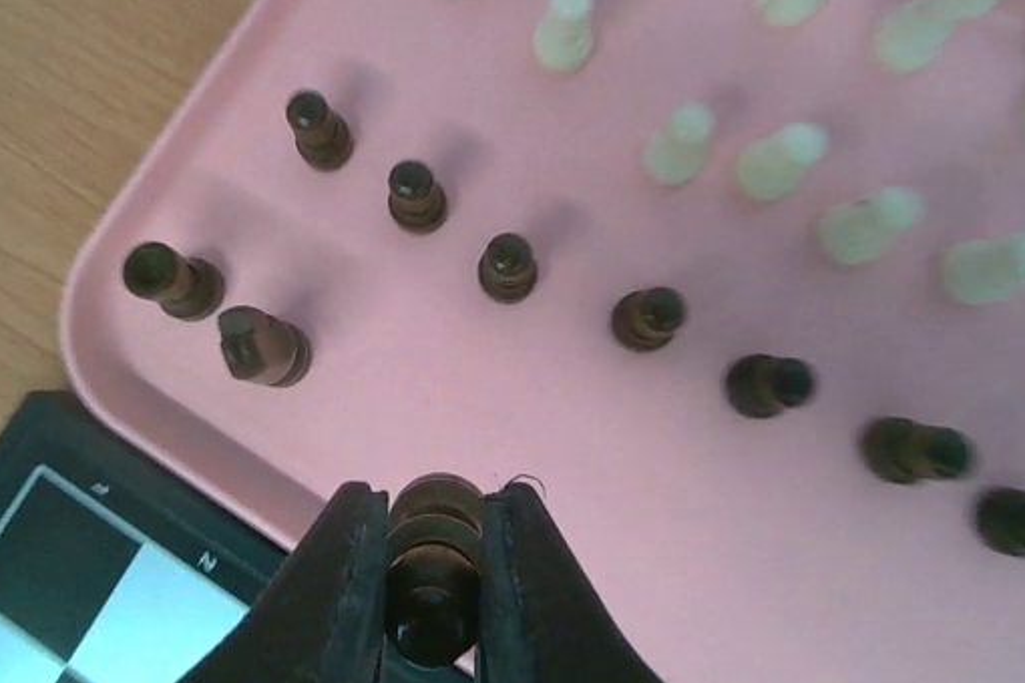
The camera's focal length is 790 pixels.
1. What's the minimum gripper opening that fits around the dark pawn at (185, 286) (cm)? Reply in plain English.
The dark pawn at (185, 286): about 1.3 cm.
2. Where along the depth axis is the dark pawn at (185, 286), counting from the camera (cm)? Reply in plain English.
It's 19.4 cm away.
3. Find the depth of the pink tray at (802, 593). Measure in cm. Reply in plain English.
About 18.6 cm from the camera.
